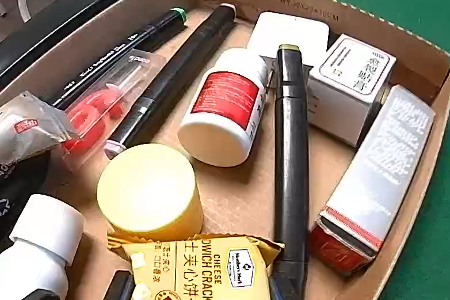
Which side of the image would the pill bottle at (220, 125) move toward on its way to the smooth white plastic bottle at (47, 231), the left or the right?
left
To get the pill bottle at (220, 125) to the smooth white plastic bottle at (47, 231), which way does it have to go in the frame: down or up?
down
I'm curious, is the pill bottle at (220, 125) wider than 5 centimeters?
no
